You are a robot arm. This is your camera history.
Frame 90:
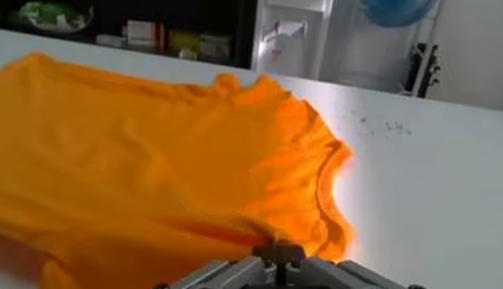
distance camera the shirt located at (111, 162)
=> The camera is 424mm from the shirt located at (111, 162).
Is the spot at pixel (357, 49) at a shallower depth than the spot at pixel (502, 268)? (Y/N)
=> N
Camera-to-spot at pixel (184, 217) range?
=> Looks like 343mm.
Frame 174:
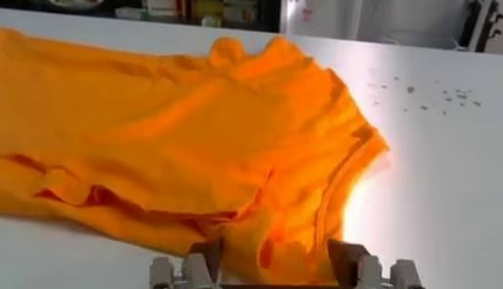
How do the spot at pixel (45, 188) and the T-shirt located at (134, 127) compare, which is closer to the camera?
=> It looks like the spot at pixel (45, 188) is nearer.
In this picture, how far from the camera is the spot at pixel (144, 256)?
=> Looks like 241mm.
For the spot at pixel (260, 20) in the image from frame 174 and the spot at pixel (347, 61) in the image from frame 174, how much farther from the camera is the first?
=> The spot at pixel (260, 20) in the image from frame 174 is 1221mm farther back.
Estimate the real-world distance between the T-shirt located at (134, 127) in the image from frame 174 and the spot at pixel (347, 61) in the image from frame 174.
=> 292mm
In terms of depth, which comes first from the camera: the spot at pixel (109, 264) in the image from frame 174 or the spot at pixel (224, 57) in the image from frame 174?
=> That's the spot at pixel (109, 264) in the image from frame 174.
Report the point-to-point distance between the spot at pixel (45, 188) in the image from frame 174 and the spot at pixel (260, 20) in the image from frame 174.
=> They're about 1573mm apart.
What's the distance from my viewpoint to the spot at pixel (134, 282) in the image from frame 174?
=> The spot at pixel (134, 282) in the image from frame 174 sits about 225mm away.
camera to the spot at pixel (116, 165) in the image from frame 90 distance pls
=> It's roughly 417mm from the lens.
